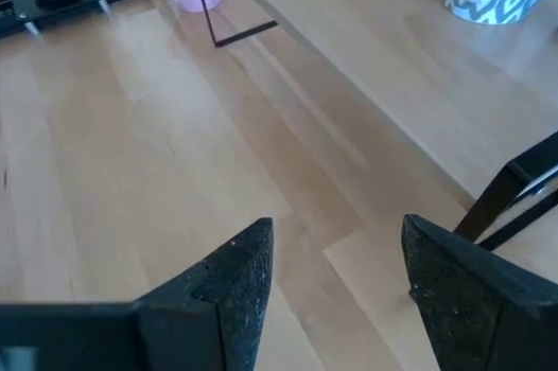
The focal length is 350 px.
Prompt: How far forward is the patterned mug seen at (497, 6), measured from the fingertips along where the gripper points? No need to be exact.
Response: 16 cm

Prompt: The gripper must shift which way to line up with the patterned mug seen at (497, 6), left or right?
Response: right

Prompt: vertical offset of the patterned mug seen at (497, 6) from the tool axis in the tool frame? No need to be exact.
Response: 8 cm up

